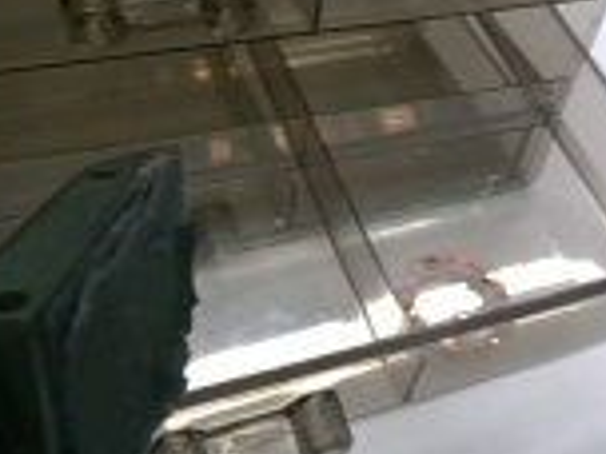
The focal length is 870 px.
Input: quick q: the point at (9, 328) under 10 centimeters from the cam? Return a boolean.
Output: true
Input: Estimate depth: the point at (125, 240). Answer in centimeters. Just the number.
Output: 8.8
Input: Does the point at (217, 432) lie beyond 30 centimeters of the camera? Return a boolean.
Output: false
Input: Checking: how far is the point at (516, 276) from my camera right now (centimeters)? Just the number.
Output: 24.0
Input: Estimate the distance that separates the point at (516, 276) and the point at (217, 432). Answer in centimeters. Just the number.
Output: 11.8
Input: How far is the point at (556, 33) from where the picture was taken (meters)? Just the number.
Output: 0.217
